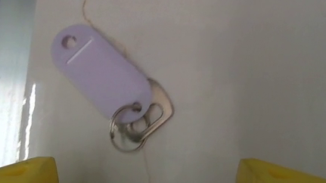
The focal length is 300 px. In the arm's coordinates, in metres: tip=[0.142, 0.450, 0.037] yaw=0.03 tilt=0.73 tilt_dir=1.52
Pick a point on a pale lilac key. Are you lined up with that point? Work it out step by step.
Pale lilac key: at (103, 73)
Going straight down, the gripper lands at: (142, 166)
Error right in the picture ≈ -0.017 m
Error up in the picture ≈ 0.037 m
Picture right, in the arm's axes = (cos(yaw), sin(yaw)) = (cos(0.03), sin(0.03)) = (1.000, 0.030)
Picture up, in the arm's axes = (-sin(yaw), cos(yaw)) = (-0.030, 1.000)
Move = error right · picture right + error up · picture up = -0.017 · (1.000, 0.030) + 0.037 · (-0.030, 1.000) = (-0.018, 0.036) m
New position = tip + move = (0.142, 0.450) + (-0.018, 0.036) = (0.124, 0.486) m
Length of the move = √((-0.018)² + 0.036²) = 0.040 m
Lined up (within 0.02 m)? 0.040 ≥ 0.02, so no
